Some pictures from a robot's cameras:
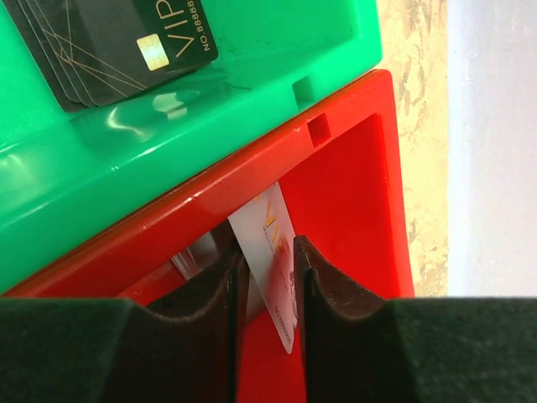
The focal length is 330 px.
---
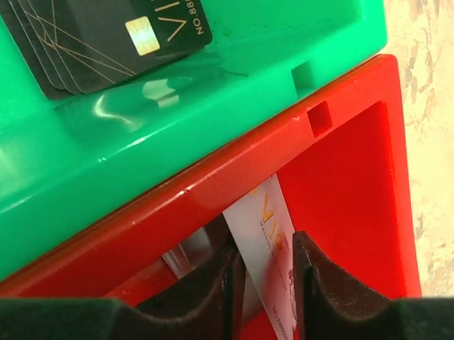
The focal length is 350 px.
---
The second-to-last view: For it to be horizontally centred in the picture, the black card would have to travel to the right.
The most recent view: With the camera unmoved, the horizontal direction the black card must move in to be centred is right.
